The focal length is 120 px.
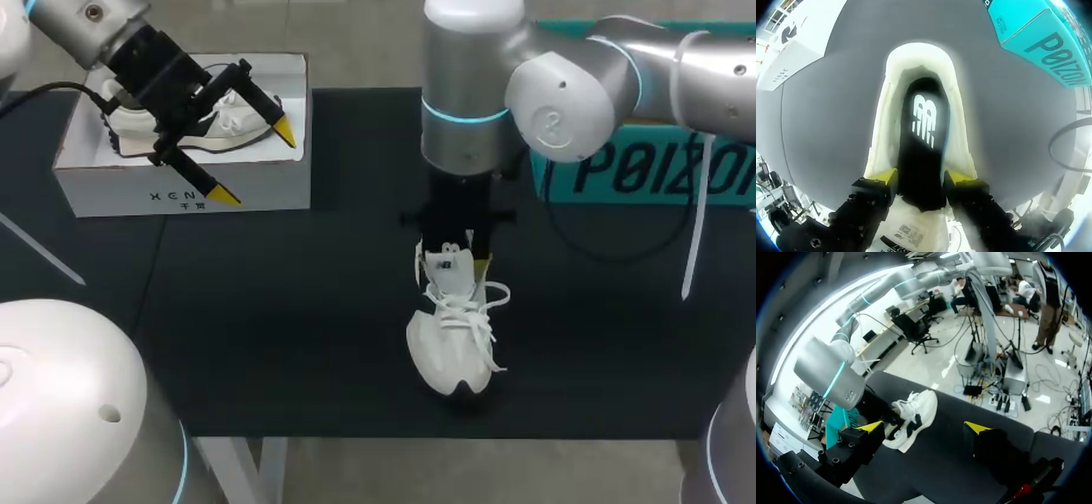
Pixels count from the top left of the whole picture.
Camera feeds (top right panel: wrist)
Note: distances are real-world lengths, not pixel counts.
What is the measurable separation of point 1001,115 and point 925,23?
21.8cm

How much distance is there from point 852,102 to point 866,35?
0.445 feet

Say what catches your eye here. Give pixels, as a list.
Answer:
- black insole [923, 142]
- shoe [881, 136]
- white tongue [909, 239]

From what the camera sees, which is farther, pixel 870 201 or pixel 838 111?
pixel 838 111

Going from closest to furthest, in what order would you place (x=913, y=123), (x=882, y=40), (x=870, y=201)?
(x=870, y=201), (x=913, y=123), (x=882, y=40)

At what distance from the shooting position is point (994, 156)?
0.189 metres

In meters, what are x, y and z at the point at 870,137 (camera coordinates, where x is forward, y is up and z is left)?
(0.181, -0.018, 0.085)

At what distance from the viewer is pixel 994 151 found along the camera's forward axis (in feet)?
0.615

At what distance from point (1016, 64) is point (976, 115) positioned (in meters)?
0.158

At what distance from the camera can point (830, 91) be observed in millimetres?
172

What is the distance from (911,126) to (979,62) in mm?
159

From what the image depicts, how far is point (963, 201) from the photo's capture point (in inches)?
2.59

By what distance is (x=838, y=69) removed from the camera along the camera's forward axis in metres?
0.168

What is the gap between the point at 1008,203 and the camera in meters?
0.203

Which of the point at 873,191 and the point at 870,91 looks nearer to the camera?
the point at 873,191

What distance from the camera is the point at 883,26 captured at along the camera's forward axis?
0.533 ft

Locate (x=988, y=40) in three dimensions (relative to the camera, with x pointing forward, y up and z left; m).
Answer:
(0.168, 0.168, -0.127)

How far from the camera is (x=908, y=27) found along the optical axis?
0.539 ft
